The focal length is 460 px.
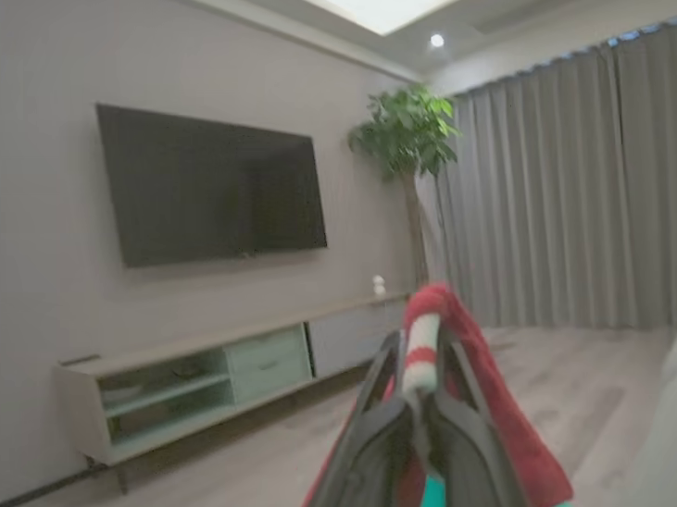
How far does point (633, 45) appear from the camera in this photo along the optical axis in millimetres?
3039

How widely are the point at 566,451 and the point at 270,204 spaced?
78.97 inches

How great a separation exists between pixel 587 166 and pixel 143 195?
115.34 inches

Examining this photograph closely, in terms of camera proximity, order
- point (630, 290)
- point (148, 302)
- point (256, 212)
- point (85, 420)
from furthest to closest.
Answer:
point (630, 290), point (256, 212), point (148, 302), point (85, 420)

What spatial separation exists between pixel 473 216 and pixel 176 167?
2.480 m

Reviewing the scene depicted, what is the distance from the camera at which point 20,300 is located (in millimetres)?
1996

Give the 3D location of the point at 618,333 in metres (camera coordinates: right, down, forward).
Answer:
(1.957, 0.549, 2.897)

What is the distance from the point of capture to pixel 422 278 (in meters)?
3.453

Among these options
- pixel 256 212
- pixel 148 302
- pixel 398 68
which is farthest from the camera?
pixel 398 68

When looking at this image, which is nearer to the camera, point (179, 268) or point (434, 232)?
point (179, 268)

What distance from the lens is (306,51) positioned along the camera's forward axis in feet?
10.516

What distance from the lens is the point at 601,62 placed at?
3.179 meters

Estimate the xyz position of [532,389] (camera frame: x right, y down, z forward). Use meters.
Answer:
(0.968, 0.679, 2.121)

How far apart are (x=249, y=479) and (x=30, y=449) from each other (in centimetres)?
90.9

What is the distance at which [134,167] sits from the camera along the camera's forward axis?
2266mm

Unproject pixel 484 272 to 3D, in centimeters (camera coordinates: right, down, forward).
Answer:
(127.8, 15.9, 387.1)

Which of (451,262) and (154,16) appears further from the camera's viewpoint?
(451,262)

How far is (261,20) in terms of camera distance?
9.627 feet

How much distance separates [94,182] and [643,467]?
2324 millimetres

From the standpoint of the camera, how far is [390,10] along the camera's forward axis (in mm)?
3368

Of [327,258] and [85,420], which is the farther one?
[327,258]

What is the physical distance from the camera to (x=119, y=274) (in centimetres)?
225.2

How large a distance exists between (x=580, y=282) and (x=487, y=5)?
210.7cm
